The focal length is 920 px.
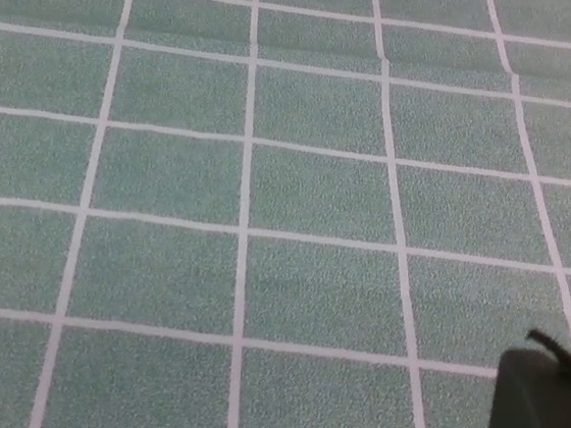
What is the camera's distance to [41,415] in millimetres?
226

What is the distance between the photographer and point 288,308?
10.33 inches

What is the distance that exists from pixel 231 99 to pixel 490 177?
0.09 metres

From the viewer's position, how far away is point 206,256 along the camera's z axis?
269 millimetres

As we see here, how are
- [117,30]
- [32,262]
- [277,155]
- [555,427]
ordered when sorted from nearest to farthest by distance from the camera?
[555,427], [32,262], [277,155], [117,30]

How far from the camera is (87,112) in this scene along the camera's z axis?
0.30 metres

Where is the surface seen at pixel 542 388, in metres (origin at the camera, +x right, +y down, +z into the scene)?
(0.028, 0.019, 0.106)

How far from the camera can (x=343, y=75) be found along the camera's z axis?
33.4 centimetres

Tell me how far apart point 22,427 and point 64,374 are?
0.02 metres

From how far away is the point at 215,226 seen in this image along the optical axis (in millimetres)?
277

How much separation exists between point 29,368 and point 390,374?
0.10m

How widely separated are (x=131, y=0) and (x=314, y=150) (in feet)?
0.32

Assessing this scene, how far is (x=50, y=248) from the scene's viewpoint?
259 mm

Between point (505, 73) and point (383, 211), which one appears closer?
point (383, 211)

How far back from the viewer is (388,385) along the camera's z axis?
252mm

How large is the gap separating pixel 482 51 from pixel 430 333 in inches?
5.60

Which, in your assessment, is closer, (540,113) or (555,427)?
(555,427)

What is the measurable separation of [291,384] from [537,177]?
125 millimetres

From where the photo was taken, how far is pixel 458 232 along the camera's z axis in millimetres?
295

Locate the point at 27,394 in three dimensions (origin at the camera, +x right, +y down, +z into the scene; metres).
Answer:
(-0.065, 0.046, 0.228)

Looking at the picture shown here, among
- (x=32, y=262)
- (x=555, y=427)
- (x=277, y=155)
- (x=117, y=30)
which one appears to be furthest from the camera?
(x=117, y=30)

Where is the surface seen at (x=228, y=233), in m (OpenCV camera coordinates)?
(-0.017, 0.006, 0.276)

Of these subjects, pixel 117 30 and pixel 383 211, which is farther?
pixel 117 30
